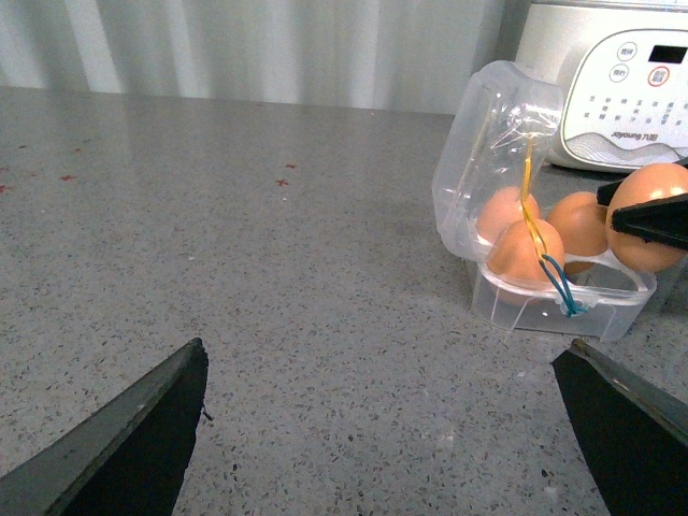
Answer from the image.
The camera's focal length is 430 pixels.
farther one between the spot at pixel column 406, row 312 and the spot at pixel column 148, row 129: the spot at pixel column 148, row 129
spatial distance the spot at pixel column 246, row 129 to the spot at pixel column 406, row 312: 42.6 centimeters
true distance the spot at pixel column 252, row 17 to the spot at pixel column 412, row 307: 60.8 centimeters
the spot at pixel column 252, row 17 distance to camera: 67.3 centimeters
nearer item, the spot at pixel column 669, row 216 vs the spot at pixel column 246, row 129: the spot at pixel column 669, row 216
